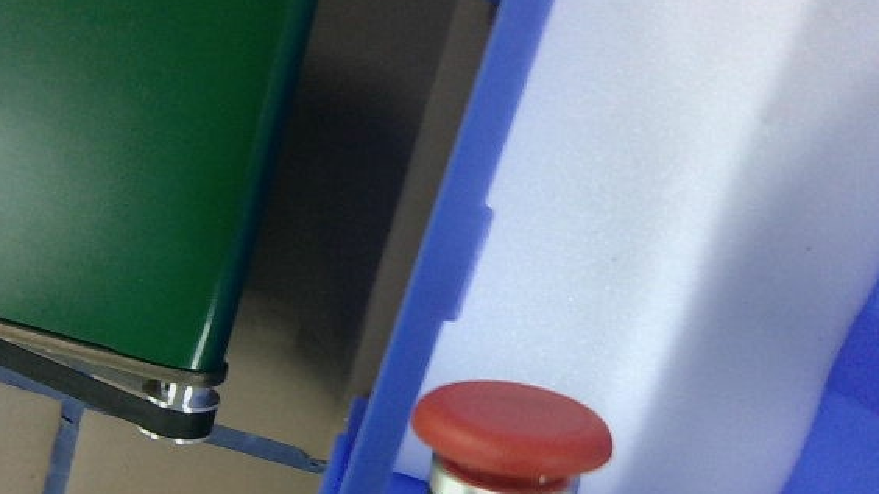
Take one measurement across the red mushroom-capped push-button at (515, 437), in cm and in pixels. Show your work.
Physical size ≈ 4.2 cm
Opposite edges: (412, 419), (610, 455)
Size in pixels = √((610 - 412)² + (455 - 419)²) = 201 px
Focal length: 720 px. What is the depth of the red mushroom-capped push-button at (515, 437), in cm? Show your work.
Distance = focal length · physical size / size in pixels = 720 · 4.2 / 201 = 15.0 cm
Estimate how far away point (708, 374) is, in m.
0.307
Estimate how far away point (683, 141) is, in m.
0.285
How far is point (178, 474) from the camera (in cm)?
33.9
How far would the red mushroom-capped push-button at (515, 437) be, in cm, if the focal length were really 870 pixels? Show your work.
Distance = focal length · physical size / size in pixels = 870 · 4.2 / 201 = 18.2 cm
